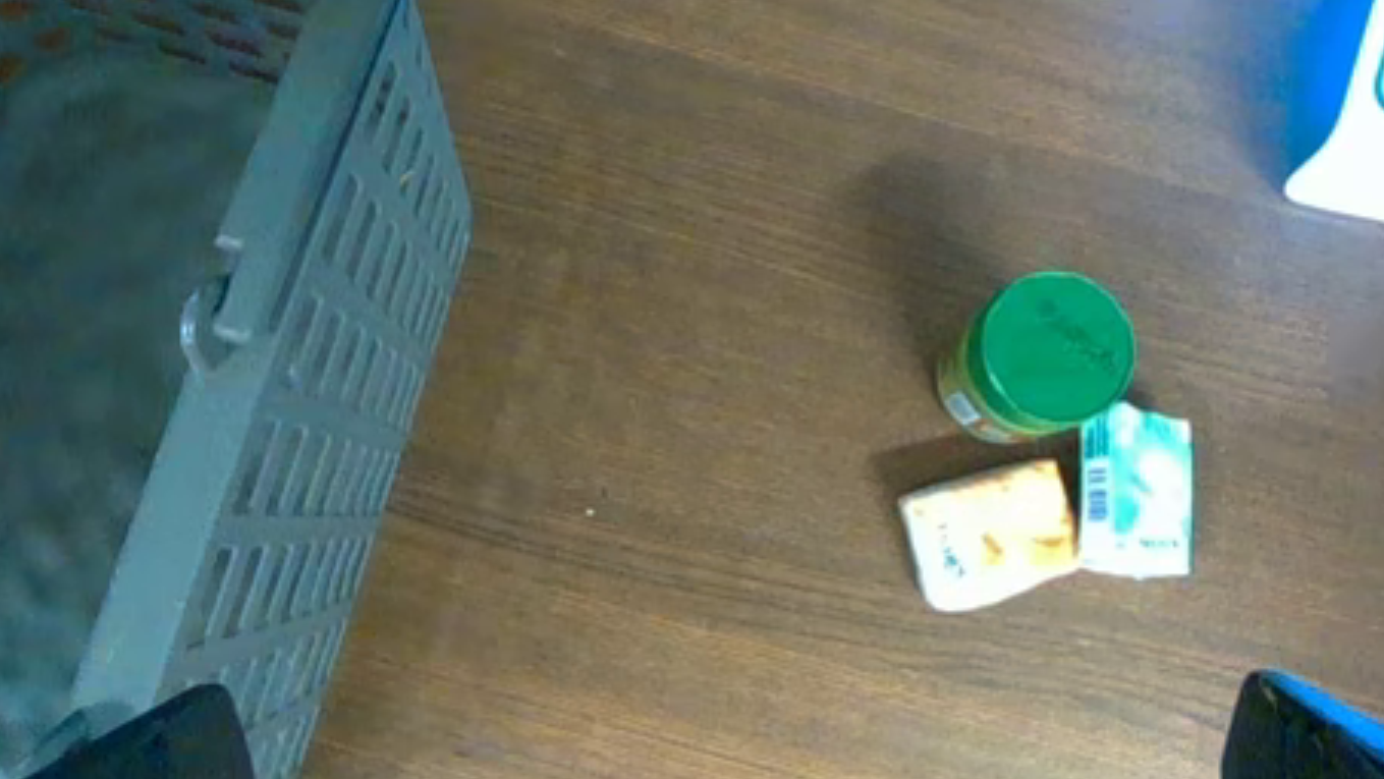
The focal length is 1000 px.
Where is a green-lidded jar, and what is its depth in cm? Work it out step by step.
Position in the image: (1049, 352)
Opposite edges: (994, 300), (1081, 426)
Apparent span = √((1081 − 994)² + (426 − 300)²) = 153 px
Physical span ≈ 6.4 cm
Distance from the camera = focal length × physical span / apparent span = 1000 × 6.4 / 153 = 41.8 cm
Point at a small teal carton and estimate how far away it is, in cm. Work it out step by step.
Position in the image: (1141, 487)
Opposite edges: (1136, 407), (1136, 578)
Apparent span = 578 − 407 = 171 px
Physical span ≈ 7.9 cm
Distance from the camera = focal length × physical span / apparent span = 1000 × 7.9 / 171 = 46.2 cm
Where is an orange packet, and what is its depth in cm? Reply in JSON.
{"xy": [988, 533], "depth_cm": 46.4}
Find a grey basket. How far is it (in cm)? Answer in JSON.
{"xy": [74, 291], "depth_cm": 47.6}
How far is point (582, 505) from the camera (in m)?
0.484
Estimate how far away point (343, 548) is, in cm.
40.1
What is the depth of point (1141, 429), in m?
0.459
